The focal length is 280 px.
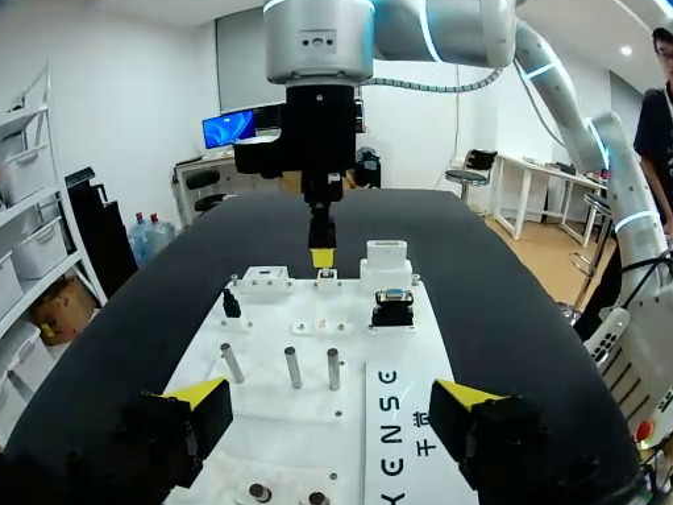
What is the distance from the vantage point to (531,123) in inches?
81.37

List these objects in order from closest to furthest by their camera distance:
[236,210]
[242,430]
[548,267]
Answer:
1. [242,430]
2. [236,210]
3. [548,267]

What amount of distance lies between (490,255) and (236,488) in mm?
462

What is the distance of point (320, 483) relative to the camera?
5.02 inches

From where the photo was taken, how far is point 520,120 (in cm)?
210.3

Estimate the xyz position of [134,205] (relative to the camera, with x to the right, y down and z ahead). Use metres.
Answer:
(-1.668, -0.445, 1.853)

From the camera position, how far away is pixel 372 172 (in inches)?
105.29

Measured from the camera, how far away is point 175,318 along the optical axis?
0.30 metres

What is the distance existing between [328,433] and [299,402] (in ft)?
0.12

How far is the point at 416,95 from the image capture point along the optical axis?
2.54m

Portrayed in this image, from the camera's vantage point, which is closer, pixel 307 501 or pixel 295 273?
pixel 307 501

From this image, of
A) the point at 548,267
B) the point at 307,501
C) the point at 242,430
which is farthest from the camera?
the point at 548,267

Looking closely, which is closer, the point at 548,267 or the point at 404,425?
the point at 404,425

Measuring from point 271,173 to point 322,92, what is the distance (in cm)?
8.5

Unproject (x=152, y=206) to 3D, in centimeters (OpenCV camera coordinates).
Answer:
(-163.7, -45.7, 207.0)

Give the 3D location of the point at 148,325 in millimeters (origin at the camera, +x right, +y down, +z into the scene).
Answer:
(-239, 86, 284)

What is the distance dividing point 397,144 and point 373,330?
2.89 meters

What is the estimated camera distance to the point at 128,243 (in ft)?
4.74

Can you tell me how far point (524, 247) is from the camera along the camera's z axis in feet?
7.31

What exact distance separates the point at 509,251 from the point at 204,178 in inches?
86.09

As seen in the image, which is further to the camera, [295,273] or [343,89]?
[295,273]

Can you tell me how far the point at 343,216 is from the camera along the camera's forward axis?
1.937 feet

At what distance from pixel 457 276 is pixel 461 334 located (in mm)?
121
